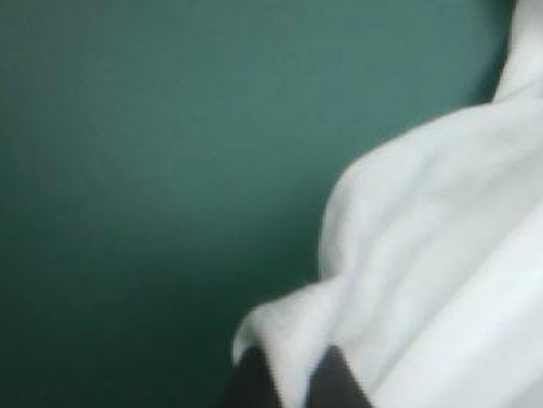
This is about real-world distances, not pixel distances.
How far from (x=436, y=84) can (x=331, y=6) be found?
1.80 inches

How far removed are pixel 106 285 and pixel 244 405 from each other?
16.3 cm

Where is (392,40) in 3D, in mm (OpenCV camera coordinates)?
(42, -57, 256)

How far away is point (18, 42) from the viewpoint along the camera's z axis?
246 mm

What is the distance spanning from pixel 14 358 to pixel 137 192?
67 mm

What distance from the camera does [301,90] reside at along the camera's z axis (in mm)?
254

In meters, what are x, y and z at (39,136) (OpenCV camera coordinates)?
(-0.077, -0.023, 0.248)

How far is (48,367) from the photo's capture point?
0.799ft

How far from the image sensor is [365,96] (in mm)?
256

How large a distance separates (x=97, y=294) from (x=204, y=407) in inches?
2.05

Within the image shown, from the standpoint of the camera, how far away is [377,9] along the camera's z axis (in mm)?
255

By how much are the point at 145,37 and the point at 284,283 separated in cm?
9.6

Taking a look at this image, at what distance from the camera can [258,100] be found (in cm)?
25.3

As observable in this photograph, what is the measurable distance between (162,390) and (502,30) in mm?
171

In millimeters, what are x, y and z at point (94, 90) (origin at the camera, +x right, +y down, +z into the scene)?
(-59, -38, 249)

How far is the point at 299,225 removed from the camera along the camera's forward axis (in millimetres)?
254

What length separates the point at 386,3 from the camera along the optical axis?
25.5 cm

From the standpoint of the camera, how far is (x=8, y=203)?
0.25 m
